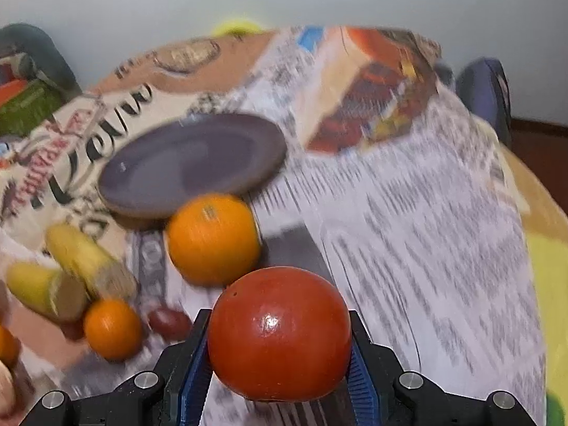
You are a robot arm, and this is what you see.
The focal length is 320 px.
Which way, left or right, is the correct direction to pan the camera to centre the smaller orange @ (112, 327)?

left

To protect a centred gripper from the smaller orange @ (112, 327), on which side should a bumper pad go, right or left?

left

